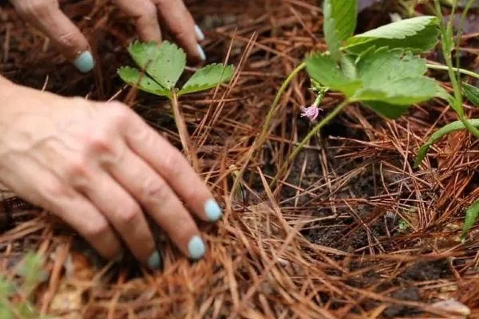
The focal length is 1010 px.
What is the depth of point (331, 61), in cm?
65.5
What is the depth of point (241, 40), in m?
0.897
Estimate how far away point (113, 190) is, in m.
0.614
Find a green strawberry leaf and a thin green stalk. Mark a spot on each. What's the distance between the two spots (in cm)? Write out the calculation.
Green strawberry leaf: at (398, 36), depth: about 69.9 cm
Thin green stalk: at (265, 124), depth: about 72.0 cm
Difference across the image: about 11.0 cm
Depth difference = 72.0 - 69.9 = 2.1 cm
Straight-line distance = sqrt(difference across the image^2 + depth difference^2) = sqrt(11.0^2 + 2.1^2) = 11.2 cm
